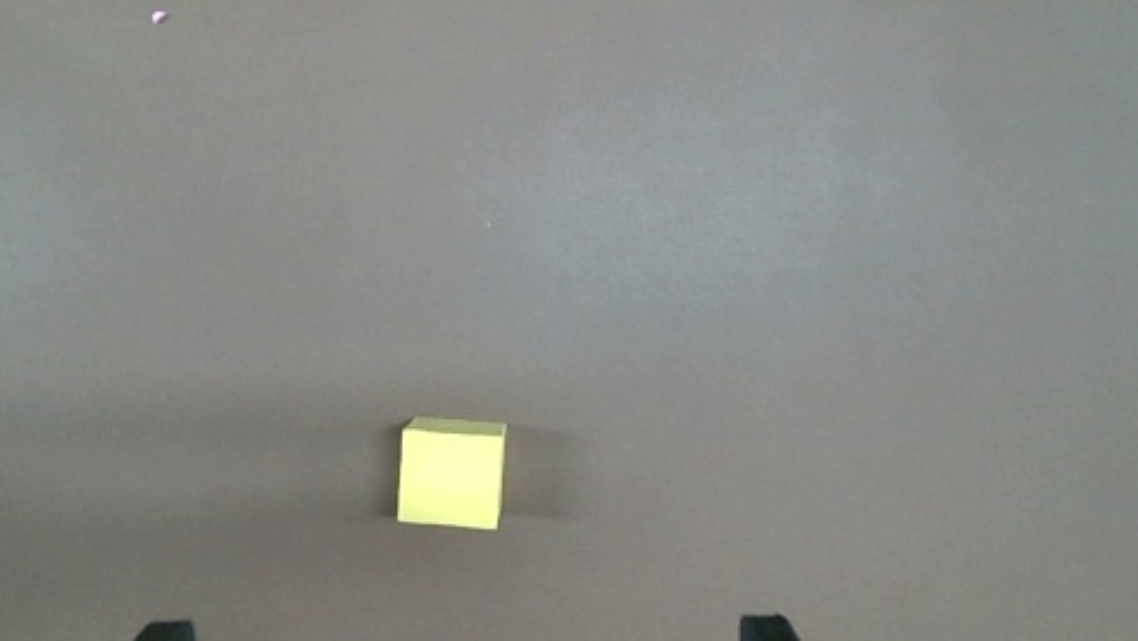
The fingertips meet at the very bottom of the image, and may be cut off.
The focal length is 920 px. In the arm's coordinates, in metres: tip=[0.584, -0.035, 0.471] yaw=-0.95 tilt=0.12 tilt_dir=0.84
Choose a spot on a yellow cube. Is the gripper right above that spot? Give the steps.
Yellow cube: at (448, 456)
Where the gripper would land: (529, 383)
Offset right in the image ≈ -0.051 m
Offset up in the image ≈ -0.040 m
Image right, in the arm's axes = (cos(yaw), sin(yaw)) = (cos(-0.95), sin(-0.95)) = (0.582, -0.813)
Image up, in the arm's axes = (-sin(yaw), cos(yaw)) = (0.813, 0.582)
Move = offset right × image right + offset up × image up = -0.051 × (0.582, -0.813) + (-0.040) × (0.813, 0.582) = (-0.062, 0.018) m
Target = tip + move = (0.584, -0.035) + (-0.062, 0.018) = (0.522, -0.017) m
Distance to move = √((-0.062)² + 0.018²) = 0.065 m
Lined up (within 0.02 m)? 0.065 ≥ 0.02, so no
